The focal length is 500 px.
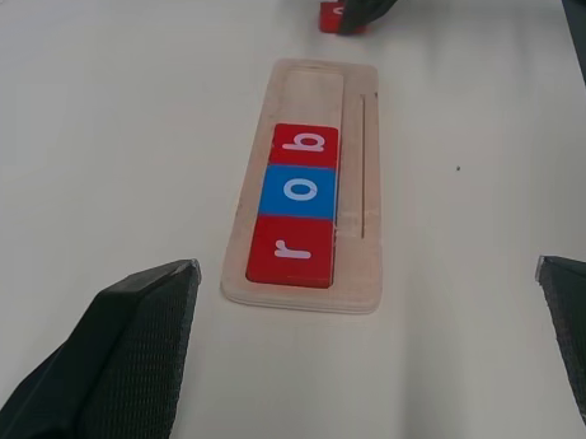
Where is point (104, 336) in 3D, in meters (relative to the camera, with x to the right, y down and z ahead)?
(-0.025, 0.016, 0.070)

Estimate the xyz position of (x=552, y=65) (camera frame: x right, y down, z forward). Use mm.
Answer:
(185, -110, 344)

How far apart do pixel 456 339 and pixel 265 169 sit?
0.413ft

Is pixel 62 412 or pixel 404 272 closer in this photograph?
pixel 62 412

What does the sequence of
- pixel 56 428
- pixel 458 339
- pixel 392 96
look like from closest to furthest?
pixel 56 428 < pixel 458 339 < pixel 392 96

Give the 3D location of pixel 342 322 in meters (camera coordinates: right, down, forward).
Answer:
(0.021, 0.042, 0.204)

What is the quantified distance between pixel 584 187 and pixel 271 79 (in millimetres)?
198

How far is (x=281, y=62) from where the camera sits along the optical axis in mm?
338

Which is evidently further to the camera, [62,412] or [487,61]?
[487,61]

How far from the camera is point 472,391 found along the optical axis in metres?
0.18

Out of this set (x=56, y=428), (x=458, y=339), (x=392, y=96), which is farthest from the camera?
(x=392, y=96)

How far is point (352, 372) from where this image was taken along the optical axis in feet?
0.62

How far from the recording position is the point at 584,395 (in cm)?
8.2

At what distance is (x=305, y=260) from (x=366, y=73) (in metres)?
0.17

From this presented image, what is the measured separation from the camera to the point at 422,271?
21.9 centimetres

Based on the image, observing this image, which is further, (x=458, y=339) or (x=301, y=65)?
(x=301, y=65)

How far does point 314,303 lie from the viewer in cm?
20.6

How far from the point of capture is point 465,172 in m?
0.27

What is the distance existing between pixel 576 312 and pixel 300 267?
0.427ft

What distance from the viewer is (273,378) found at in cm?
18.9

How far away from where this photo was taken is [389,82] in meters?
0.33

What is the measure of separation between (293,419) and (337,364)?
27 mm

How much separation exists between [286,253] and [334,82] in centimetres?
15.2
